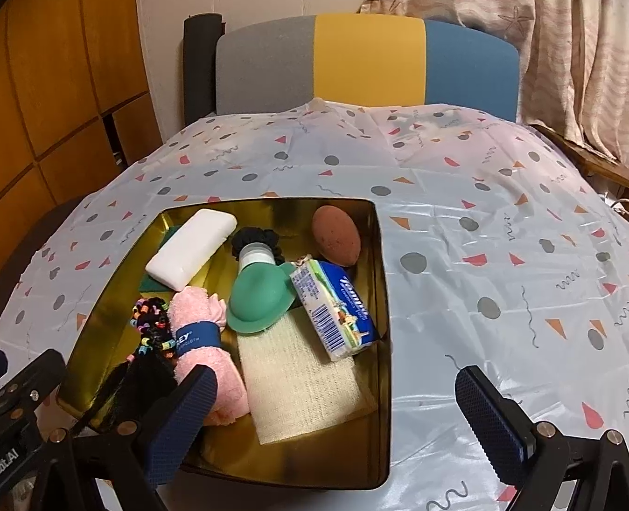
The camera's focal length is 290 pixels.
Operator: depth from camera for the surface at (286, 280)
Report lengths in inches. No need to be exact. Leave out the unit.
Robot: 9
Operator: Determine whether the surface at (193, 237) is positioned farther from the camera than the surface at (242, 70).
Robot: No.
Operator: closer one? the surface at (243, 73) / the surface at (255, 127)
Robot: surface at (255, 127)
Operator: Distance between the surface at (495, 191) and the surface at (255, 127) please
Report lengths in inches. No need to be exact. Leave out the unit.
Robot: 22
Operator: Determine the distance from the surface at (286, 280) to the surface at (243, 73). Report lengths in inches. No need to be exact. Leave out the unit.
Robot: 39
